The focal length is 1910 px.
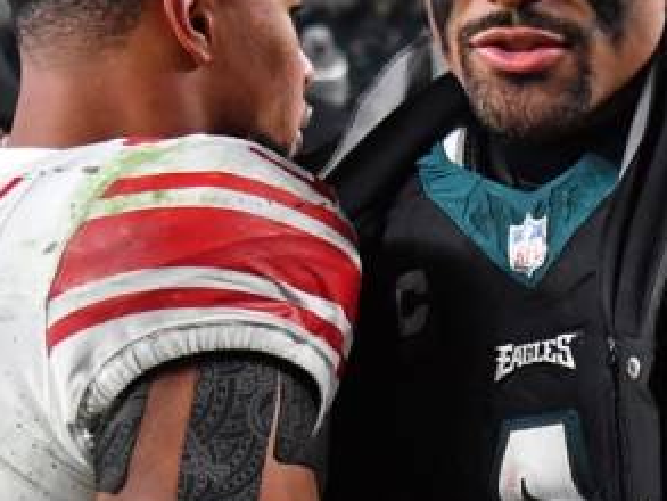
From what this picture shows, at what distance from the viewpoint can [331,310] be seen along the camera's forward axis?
1531mm

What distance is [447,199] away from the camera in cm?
180

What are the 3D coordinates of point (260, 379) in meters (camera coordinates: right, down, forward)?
(-0.05, 0.10, 1.43)

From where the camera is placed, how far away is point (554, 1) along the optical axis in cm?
163

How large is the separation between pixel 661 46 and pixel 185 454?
0.58 metres

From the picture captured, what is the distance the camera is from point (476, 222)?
1748mm

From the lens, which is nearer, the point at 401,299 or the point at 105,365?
the point at 105,365

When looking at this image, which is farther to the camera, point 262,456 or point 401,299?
point 401,299

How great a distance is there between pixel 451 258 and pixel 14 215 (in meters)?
0.40

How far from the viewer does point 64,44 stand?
181 cm

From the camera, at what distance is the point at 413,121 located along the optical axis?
1.88 metres

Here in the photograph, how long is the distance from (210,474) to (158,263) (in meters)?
0.18

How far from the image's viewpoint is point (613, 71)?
1.65 m

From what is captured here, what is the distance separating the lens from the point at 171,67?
1806mm

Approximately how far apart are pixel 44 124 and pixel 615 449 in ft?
2.05

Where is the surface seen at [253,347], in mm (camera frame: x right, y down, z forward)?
(-59, 72, 1427)

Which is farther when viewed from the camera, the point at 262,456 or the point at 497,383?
the point at 497,383

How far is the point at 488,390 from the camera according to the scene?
167cm

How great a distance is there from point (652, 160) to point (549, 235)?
5.7 inches

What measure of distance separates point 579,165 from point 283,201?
29cm

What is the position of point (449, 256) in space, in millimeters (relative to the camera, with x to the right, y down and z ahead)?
(107, 5, 1749)
